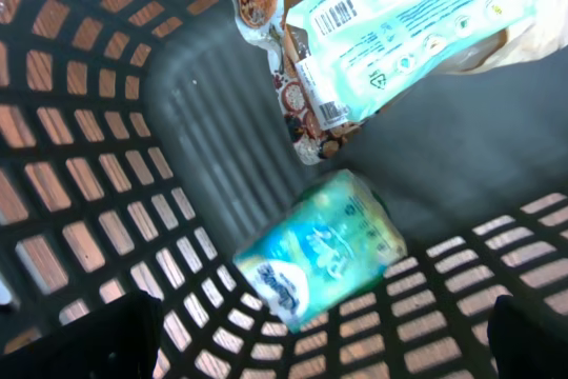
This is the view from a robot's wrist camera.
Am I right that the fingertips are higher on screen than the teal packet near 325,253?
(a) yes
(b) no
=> b
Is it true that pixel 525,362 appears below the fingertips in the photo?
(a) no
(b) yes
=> b
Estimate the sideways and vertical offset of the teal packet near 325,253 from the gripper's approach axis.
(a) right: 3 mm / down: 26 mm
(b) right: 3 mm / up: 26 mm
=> a
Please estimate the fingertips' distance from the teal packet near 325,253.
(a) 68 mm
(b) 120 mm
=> a
